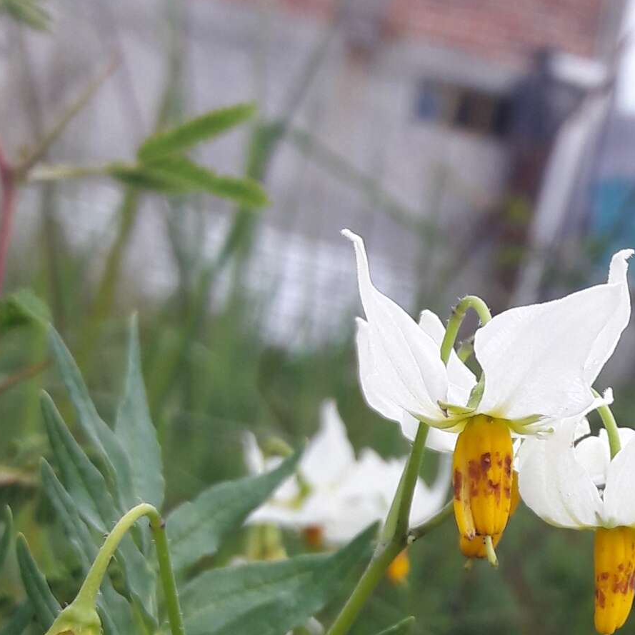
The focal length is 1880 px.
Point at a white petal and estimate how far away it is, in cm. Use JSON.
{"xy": [396, 352], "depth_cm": 14.2}
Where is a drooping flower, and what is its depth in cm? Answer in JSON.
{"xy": [503, 390], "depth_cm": 14.6}
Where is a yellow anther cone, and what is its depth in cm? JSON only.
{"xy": [483, 479], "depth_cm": 15.1}
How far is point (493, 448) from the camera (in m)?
0.151
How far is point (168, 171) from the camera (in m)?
0.194
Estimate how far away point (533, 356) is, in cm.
14.3
